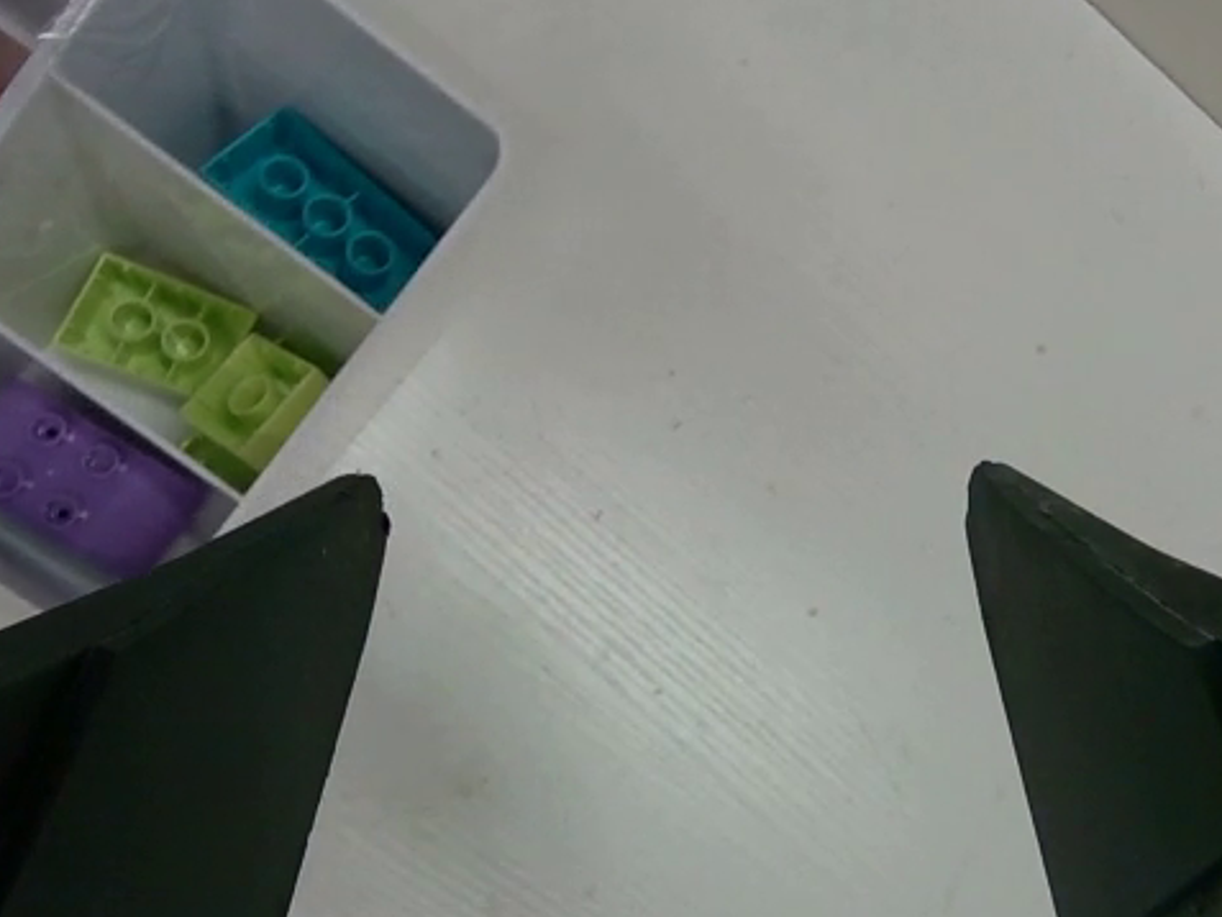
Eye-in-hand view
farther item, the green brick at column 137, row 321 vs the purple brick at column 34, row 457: the green brick
